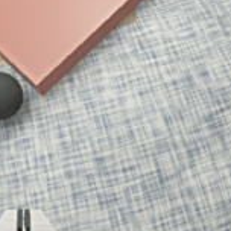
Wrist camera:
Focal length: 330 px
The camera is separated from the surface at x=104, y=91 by 41.3 cm.
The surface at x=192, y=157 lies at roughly 38.9 cm from the camera.
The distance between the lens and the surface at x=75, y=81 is 41.7 cm.
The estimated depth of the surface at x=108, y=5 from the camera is 45.2 cm.
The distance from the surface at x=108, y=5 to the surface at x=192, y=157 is 23.7 cm.
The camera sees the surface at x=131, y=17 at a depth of 44.9 cm.
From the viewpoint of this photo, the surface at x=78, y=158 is 38.6 cm away.
